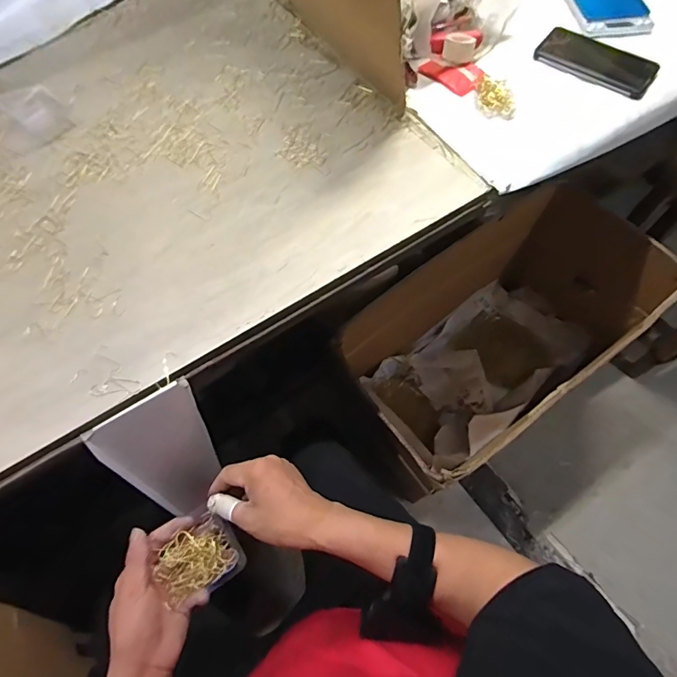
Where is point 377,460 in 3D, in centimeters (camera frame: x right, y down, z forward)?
(9.3, 29.0, 103.1)

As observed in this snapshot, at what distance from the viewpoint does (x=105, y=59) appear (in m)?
0.692

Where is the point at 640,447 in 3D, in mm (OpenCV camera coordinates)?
(842, 303, 1206)

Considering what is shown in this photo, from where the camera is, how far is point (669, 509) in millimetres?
1210

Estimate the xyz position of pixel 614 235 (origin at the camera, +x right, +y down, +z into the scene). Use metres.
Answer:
(0.684, -0.255, 1.068)

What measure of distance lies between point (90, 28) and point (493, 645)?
1006mm

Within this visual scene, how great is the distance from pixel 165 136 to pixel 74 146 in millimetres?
128

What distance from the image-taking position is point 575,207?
3.590 feet

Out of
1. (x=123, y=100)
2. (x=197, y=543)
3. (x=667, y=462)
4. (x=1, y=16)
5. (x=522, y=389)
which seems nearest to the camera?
(x=197, y=543)

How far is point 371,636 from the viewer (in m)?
0.390

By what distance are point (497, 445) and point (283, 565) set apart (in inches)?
21.84

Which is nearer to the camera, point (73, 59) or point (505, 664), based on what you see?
point (505, 664)

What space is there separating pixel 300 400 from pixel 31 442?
2.325 feet

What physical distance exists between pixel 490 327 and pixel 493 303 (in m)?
0.072

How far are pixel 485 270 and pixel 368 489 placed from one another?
62.8 centimetres

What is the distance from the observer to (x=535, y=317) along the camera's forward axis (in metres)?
1.245

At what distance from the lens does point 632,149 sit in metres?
1.240

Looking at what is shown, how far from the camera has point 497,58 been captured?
2.117ft

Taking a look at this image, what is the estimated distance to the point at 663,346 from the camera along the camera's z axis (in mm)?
1103

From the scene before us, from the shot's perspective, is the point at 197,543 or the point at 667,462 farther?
the point at 667,462

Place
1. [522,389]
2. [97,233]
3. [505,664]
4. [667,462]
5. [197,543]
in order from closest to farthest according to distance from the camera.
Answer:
[505,664]
[197,543]
[97,233]
[522,389]
[667,462]

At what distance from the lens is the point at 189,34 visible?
70.9 cm

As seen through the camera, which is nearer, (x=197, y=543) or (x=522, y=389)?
(x=197, y=543)
